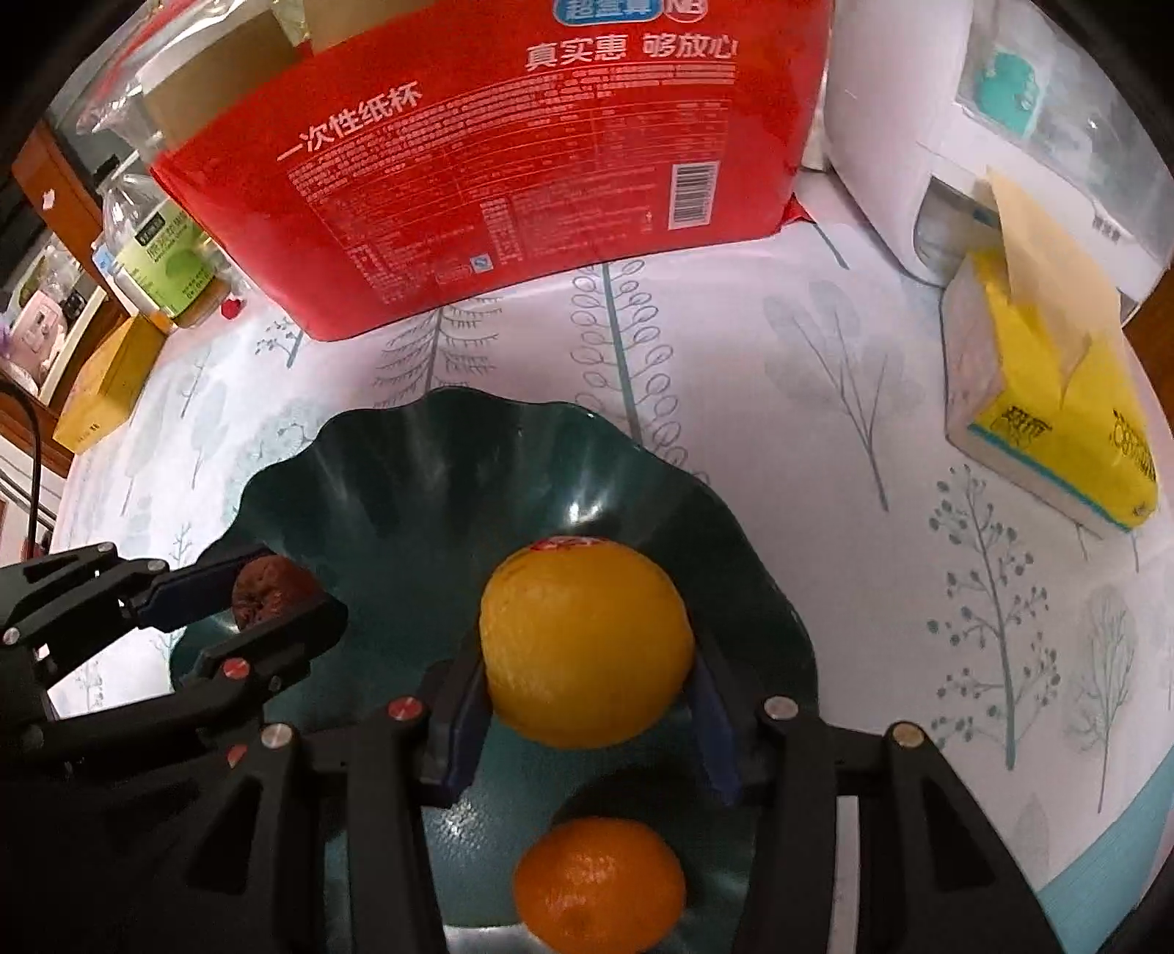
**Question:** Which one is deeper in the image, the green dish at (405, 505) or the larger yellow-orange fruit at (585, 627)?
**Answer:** green dish

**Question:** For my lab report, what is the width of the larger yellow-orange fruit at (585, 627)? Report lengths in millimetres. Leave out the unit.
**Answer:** 46

